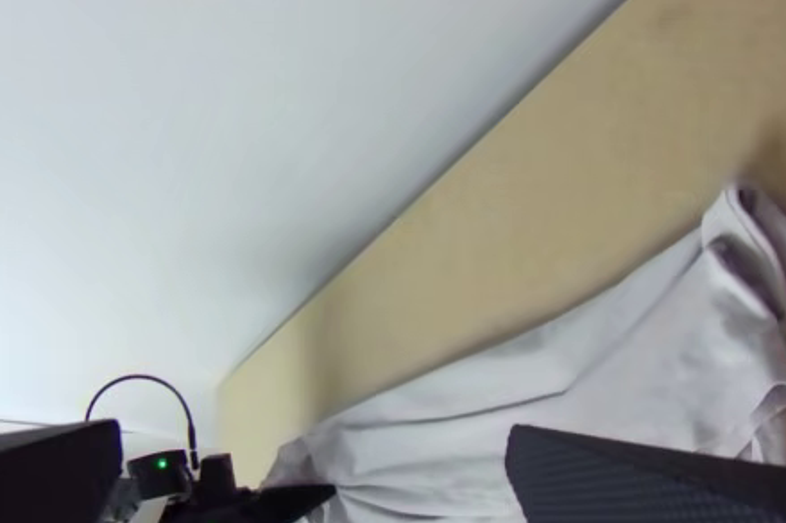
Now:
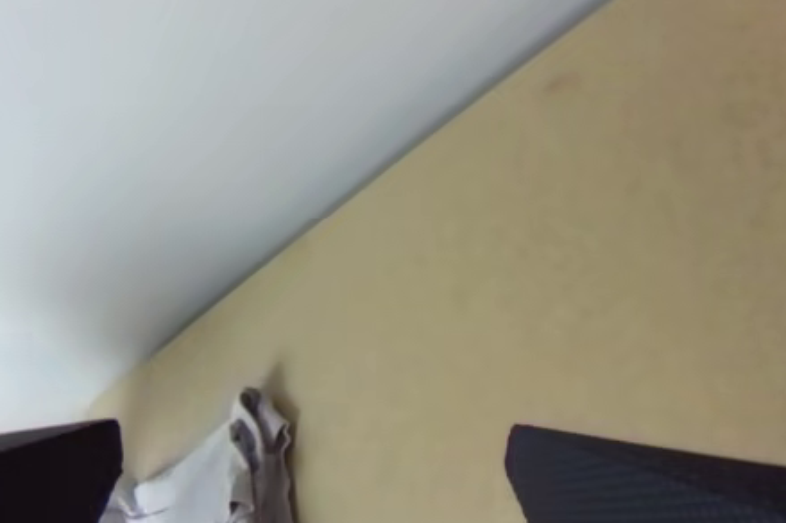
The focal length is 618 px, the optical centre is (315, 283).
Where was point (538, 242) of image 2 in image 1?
[670, 188]
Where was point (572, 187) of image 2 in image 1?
[699, 126]
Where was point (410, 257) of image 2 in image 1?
[538, 208]
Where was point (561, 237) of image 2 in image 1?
[694, 181]
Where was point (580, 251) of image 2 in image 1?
[716, 196]
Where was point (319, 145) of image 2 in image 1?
[429, 99]
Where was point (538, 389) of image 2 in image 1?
[682, 346]
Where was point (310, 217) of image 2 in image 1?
[428, 171]
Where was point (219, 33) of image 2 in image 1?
out of view
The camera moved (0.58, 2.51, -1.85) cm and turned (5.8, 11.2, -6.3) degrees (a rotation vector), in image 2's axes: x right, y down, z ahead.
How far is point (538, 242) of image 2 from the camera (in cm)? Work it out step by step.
Match in image 1: (670, 188)
Lens distortion: too large to triangulate
Estimated depth ≈ 39.7 cm
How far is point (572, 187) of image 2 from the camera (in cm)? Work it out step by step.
Match in image 1: (699, 126)
Lens distortion: too large to triangulate
Estimated depth ≈ 38.5 cm
